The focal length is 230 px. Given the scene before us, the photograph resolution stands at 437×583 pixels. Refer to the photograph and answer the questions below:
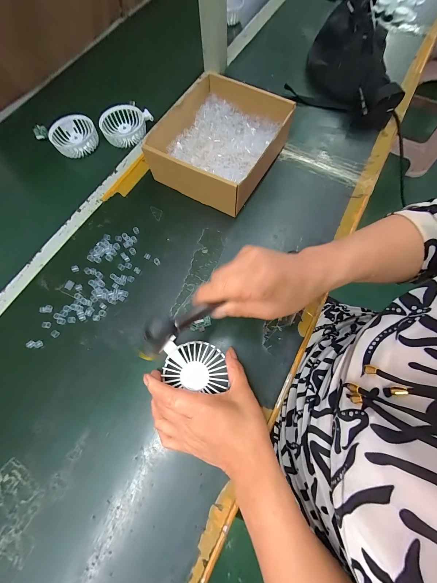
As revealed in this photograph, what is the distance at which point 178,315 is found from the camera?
1.102 feet

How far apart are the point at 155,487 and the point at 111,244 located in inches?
13.15

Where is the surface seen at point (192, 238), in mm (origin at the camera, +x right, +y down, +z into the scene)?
(-43, -87, 380)

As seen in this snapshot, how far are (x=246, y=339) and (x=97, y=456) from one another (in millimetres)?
230

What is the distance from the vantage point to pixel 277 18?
0.534 metres

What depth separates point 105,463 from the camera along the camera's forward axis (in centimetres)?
27.6

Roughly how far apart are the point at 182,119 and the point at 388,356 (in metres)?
0.472

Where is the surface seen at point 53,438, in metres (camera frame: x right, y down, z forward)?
(-0.203, 0.181, 0.286)

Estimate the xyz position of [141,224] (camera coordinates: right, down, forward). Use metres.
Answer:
(-0.129, -0.111, 0.389)

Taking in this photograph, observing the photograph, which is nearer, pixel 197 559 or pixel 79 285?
pixel 197 559

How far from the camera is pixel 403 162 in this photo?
1195 mm

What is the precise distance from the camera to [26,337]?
326mm

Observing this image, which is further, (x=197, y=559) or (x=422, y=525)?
(x=197, y=559)

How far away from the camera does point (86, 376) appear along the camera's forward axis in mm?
312

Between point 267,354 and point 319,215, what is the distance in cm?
26.3

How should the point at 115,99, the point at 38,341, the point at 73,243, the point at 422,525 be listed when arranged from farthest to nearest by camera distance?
the point at 115,99, the point at 73,243, the point at 38,341, the point at 422,525

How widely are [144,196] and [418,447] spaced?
46.9cm

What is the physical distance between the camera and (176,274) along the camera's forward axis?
360 mm

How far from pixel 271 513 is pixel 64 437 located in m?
0.251

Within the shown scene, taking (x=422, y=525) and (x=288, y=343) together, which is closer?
(x=422, y=525)

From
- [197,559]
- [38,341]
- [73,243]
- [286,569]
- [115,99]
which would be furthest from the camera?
[115,99]

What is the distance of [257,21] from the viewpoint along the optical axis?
57.5cm

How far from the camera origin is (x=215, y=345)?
0.322 metres
